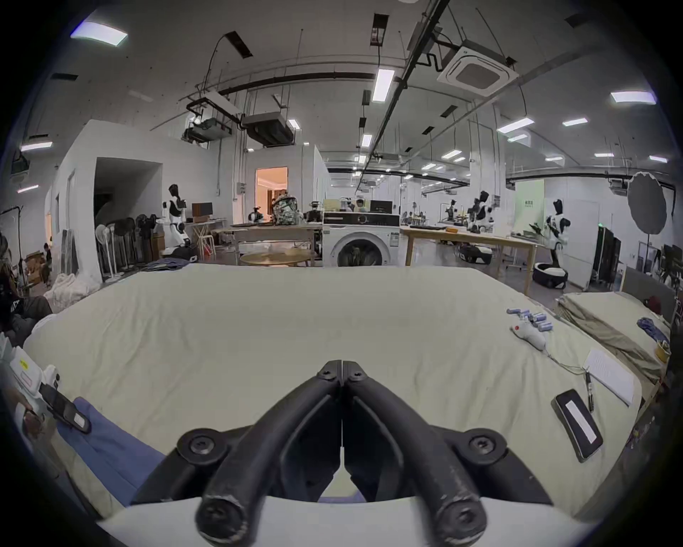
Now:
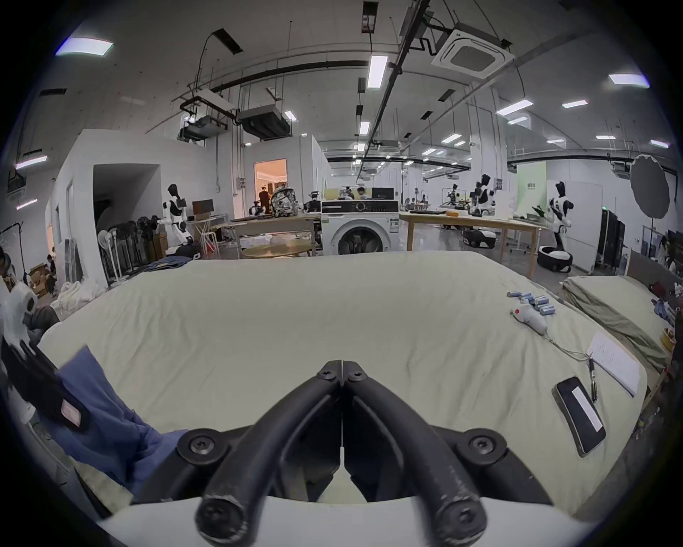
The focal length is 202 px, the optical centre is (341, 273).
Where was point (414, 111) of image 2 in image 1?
[416, 126]
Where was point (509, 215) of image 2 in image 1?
[507, 233]
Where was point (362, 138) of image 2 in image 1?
[363, 150]
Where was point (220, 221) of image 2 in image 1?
[218, 225]
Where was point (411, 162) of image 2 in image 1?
[410, 177]
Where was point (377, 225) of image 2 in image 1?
[378, 238]
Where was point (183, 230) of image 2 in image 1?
[181, 231]
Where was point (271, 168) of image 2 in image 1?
[272, 175]
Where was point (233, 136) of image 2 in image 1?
[237, 140]
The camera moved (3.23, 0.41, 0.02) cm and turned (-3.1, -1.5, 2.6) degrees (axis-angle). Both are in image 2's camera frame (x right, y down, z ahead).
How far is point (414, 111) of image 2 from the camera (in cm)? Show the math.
Match in image 1: (416, 126)
Lens distortion: too large to triangulate
Depth by eye ≈ 662.9 cm
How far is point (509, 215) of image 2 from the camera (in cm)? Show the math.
Match in image 1: (507, 233)
Lens distortion: too large to triangulate
Depth by eye ≈ 151.0 cm
